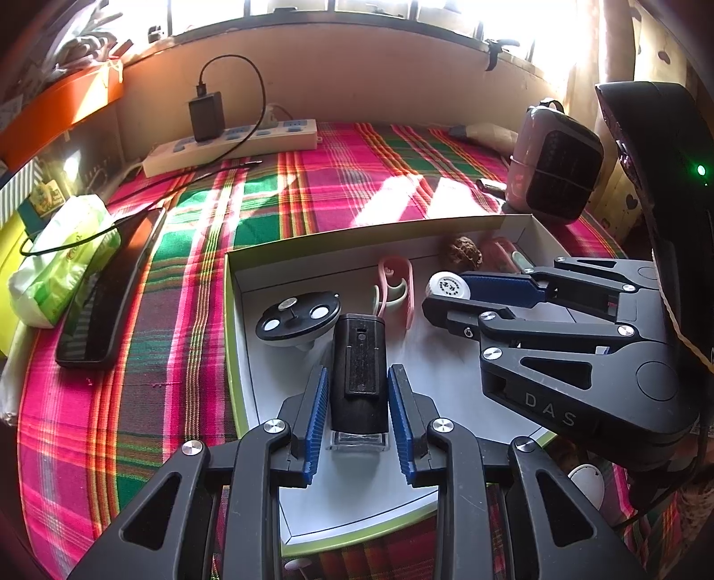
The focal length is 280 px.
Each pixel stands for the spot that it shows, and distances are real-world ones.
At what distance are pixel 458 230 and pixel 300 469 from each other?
178 mm

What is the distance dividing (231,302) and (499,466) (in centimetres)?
13.3

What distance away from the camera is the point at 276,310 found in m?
0.142

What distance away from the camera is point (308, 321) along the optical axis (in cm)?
12.9

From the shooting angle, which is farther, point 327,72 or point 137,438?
point 327,72

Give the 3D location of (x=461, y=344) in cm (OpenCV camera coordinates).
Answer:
(6.3, 2.5, 15.5)

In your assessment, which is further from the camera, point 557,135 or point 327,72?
point 327,72

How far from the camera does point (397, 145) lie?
0.353m

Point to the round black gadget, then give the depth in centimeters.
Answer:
[298,315], 13.3 centimeters

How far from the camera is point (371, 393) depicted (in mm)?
111

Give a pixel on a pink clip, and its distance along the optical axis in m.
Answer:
[395, 286], 0.160 m

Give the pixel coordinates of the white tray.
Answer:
(241, 339)

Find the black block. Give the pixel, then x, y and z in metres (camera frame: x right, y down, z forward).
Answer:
[359, 370], at (0.001, 0.029, 0.117)

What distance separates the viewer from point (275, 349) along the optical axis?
0.471 ft

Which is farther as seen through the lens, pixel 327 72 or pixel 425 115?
pixel 425 115

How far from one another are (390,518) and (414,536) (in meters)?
0.017

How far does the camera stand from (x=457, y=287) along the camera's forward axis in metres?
0.158

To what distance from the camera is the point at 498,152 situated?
39.1cm

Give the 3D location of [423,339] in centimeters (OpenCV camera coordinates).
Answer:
(3.8, 2.1, 15.5)

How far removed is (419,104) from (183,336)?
20.42 inches

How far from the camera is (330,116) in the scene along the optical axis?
1.318ft
